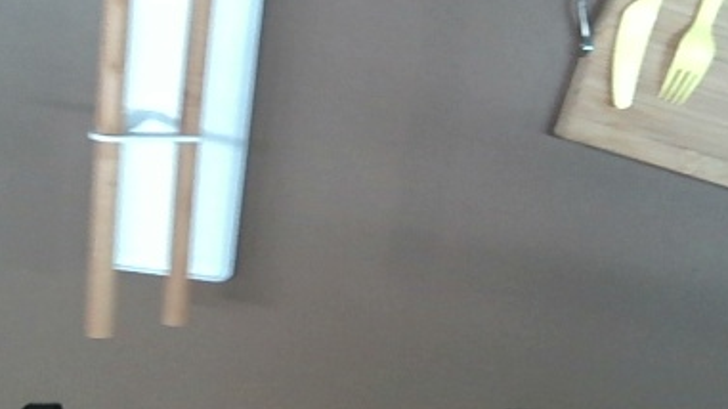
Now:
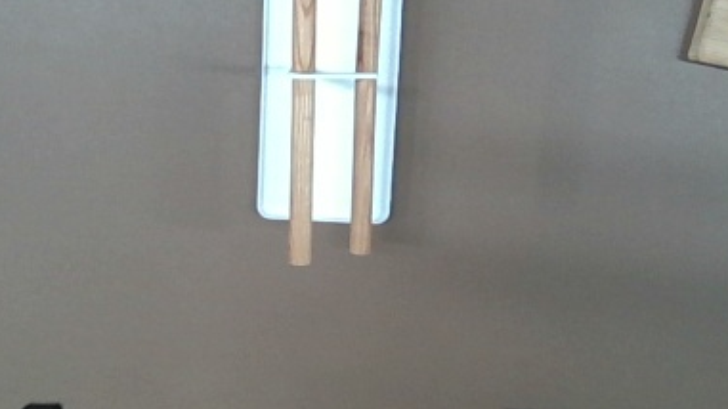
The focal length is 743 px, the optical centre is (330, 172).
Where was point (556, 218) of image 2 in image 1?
[407, 288]
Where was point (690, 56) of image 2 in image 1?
[557, 132]
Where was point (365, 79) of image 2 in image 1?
[185, 142]
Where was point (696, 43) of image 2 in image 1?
[562, 119]
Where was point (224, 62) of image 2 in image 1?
[63, 97]
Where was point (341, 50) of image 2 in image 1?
[174, 102]
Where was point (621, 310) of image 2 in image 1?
[469, 386]
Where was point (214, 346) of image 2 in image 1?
[40, 394]
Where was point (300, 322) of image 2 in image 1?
[133, 375]
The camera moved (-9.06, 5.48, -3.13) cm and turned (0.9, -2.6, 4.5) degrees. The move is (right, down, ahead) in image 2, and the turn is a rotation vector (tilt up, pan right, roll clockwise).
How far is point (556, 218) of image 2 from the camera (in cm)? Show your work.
Same point in image 1: (407, 288)
Lens distortion: small
With the camera's turn undone = (407, 288) rotated by (-0.9, 2.6, -4.5) degrees = (451, 293)
Parallax in x = 451 − 556 = -105 px
Pixels from centre = 451 − 330 = 121 px
Depth = (focal length × move right − pixels from centre × move ahead) / parallax = (743 × (-9.06) − 121 × (-3.13)) / (-105) = (-6731.58 − (-378.73)) / (-105) = -6352.85 / (-105) = 60.5 cm
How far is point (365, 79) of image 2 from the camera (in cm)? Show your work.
Same point in image 1: (185, 142)
Lens distortion: small
With the camera's turn undone = (185, 142) rotated by (-0.9, 2.6, -4.5) degrees = (218, 164)
Parallax in x = 218 − 365 = -147 px
Pixels from centre = 218 − 330 = -112 px
Depth = (focal length × move right − pixels from centre × move ahead) / parallax = (743 × (-9.06) − (-112) × (-3.13)) / (-147) = (-6731.58 − 350.56) / (-147) = -7082.14 / (-147) = 48.2 cm
